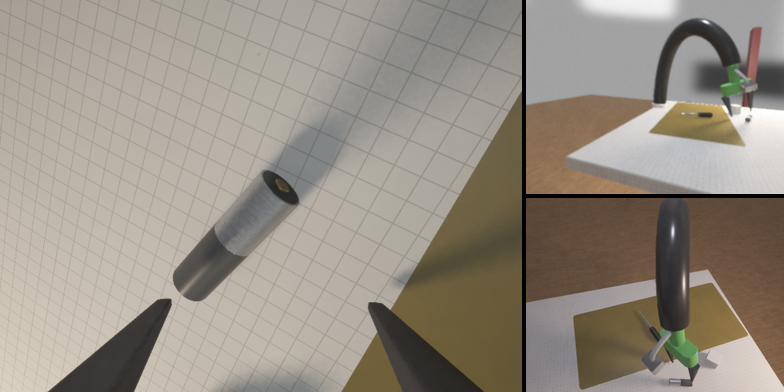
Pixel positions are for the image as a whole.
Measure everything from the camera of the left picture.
Of point (34,116) and point (504,318), the more remote from the camera is point (34,116).
Of point (29,359) and the battery at pixel (236,235), the one farther from the camera is point (29,359).
Point (326,89) appears at a camera distance of 0.132 m.
Between point (393,241) and point (163,351), the object deeper in the scene is point (163,351).
The camera sees point (205,7) at a depth of 0.140 m.
The direct distance between the battery at pixel (236,235) and point (34,116) works out to 0.140 m.
The direct distance between point (504,318) and point (29,359) works out to 0.303 m.
